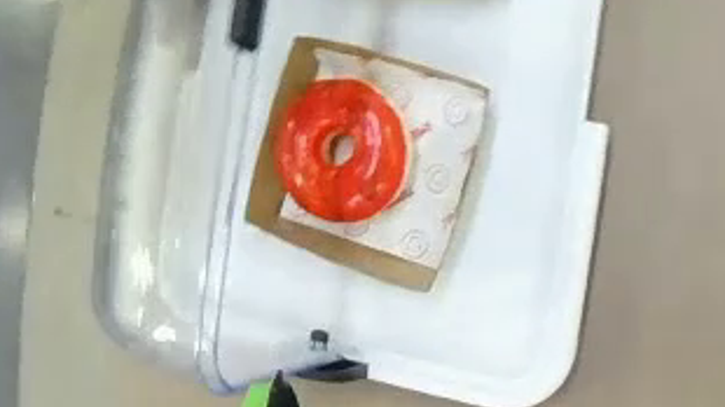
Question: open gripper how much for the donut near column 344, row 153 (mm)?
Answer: 88 mm

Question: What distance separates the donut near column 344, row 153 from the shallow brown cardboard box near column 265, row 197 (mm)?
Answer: 61 mm

